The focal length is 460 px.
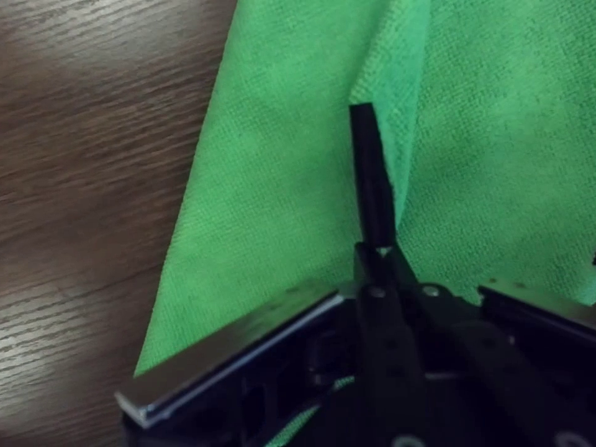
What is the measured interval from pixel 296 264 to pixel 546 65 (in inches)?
5.34

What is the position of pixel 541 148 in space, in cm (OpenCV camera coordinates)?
(10.6, -3.2, 19.6)

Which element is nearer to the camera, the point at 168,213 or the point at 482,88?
the point at 482,88

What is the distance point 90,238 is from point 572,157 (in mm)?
222

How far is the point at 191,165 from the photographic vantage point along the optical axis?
21.3 cm

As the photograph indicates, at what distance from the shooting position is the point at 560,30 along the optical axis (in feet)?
0.607

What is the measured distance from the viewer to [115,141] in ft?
0.682

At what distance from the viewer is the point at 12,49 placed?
195 mm

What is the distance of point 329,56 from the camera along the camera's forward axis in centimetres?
18.5

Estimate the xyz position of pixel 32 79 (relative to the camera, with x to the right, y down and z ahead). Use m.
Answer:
(-0.114, -0.062, 0.199)

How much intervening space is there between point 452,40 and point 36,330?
239 millimetres

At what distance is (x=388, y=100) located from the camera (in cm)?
17.3

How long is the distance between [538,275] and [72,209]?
8.58 inches

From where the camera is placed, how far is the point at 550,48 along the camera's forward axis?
18.7cm

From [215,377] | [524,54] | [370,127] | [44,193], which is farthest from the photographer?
[44,193]

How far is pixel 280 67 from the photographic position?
0.611 ft

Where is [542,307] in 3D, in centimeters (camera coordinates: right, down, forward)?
(6.3, 2.2, 11.7)

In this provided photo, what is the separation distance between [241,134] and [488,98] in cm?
10.5

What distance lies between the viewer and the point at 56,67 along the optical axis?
198 mm

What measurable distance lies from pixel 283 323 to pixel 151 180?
0.129 m

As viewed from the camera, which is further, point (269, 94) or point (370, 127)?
point (269, 94)

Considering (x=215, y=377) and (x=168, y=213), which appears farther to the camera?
(x=168, y=213)

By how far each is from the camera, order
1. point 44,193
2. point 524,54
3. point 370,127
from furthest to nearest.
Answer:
point 44,193
point 524,54
point 370,127
